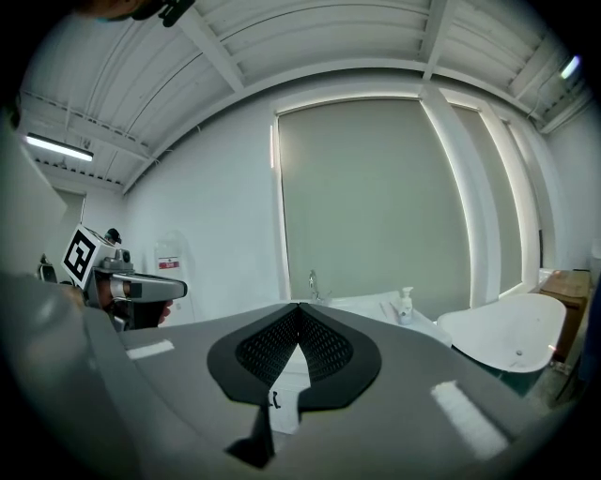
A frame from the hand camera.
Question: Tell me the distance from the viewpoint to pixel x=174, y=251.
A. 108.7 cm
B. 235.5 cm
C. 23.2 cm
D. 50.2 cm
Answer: A

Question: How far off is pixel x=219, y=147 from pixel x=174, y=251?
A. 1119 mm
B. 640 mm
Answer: A

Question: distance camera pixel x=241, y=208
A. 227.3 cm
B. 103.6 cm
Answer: B

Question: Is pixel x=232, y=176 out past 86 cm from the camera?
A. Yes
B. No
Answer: A

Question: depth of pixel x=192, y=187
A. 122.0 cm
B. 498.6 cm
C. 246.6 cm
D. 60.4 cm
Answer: A

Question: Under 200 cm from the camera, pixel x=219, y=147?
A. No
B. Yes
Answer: B

